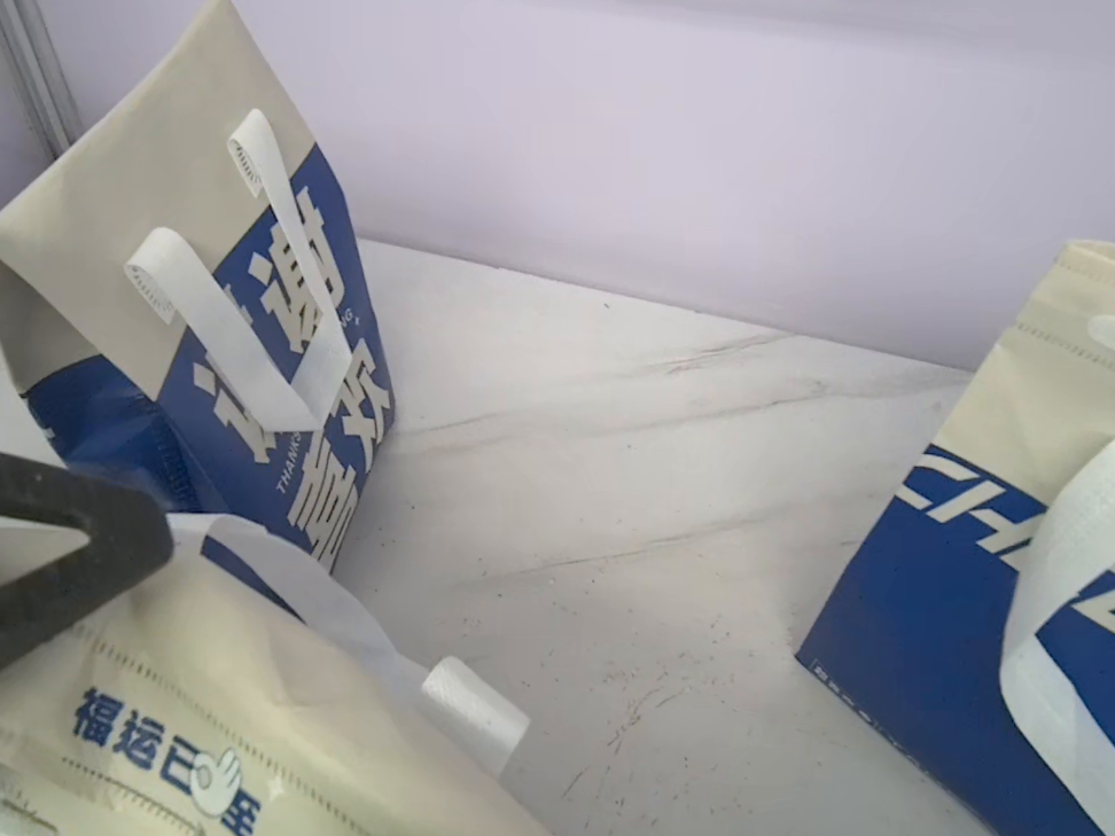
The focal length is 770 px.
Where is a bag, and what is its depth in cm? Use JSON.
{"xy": [178, 305], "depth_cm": 32.4}
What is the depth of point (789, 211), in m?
0.57
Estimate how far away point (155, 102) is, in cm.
32.4
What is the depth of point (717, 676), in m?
0.44
